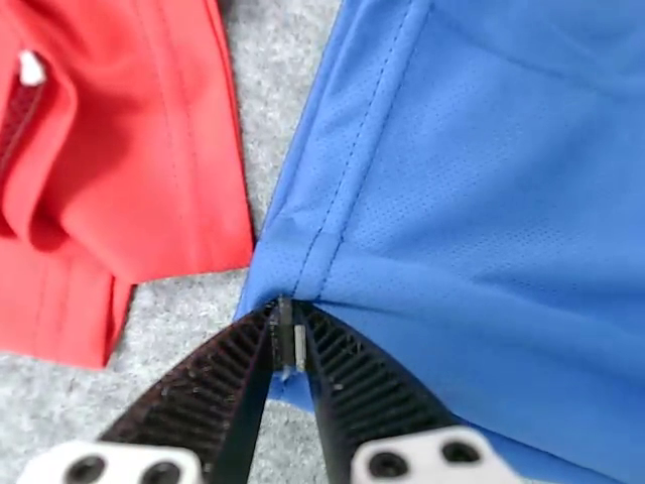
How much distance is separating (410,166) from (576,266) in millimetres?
60

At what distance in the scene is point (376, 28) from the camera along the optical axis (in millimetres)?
128

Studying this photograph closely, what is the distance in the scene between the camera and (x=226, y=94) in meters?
0.130

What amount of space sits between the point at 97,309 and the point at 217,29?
0.284ft

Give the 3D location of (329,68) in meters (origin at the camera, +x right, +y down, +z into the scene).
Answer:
(0.005, -0.047, 0.129)

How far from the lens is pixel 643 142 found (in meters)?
0.139

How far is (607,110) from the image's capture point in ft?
0.451

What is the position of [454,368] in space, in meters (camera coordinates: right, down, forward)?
(0.044, 0.040, 0.141)

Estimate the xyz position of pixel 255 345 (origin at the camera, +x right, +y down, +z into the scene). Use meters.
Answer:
(-0.013, 0.025, 0.107)

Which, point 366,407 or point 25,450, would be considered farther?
point 25,450

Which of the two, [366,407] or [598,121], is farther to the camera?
[598,121]

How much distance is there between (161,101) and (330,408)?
9.4 cm

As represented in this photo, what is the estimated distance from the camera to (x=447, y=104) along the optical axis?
0.135 meters

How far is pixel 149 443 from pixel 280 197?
0.075m

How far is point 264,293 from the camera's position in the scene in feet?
0.425

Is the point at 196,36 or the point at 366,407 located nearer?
the point at 366,407

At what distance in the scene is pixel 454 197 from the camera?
136 millimetres

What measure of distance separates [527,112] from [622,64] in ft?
0.100

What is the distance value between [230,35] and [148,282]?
0.075m

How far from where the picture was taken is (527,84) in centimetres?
13.5

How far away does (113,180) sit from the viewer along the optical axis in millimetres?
126
